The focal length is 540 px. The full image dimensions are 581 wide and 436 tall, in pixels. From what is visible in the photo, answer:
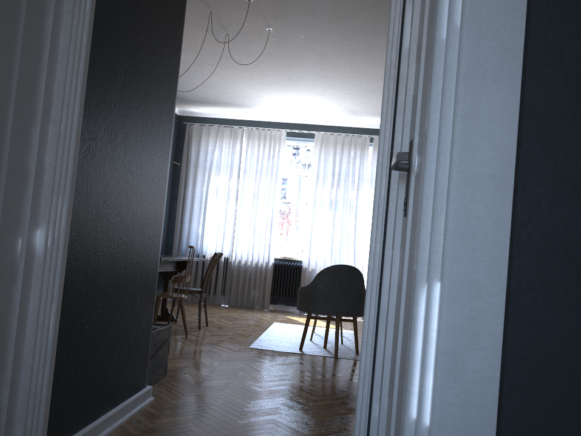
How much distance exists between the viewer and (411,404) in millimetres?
668

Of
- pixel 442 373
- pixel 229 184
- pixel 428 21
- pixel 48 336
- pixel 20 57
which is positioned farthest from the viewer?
pixel 229 184

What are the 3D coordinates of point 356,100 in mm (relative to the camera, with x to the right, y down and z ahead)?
(883, -1569, 7249)

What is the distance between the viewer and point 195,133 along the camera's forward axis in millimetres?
8469

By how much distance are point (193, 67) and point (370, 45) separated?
225cm

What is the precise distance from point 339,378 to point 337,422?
3.52 feet

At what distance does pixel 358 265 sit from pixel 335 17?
4070 mm

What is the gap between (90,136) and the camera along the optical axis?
198 centimetres

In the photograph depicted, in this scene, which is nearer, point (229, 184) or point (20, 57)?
point (20, 57)

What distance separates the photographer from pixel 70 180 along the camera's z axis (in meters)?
1.73

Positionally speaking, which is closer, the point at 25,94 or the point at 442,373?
the point at 442,373

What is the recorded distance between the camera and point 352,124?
844 centimetres

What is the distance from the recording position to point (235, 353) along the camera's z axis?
4.39 m

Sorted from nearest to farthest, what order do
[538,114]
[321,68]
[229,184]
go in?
[538,114], [321,68], [229,184]

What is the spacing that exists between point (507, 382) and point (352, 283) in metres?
4.07

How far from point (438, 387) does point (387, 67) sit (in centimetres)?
123

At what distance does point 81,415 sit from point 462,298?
1.88m

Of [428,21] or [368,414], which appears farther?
[368,414]

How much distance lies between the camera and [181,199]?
8.42m

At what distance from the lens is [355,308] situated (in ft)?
15.6

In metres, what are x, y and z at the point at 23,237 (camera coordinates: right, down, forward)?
(-0.81, 0.06, 1.62)

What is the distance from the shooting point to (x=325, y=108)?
775cm

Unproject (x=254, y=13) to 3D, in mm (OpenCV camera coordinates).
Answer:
(-326, -1855, 4930)
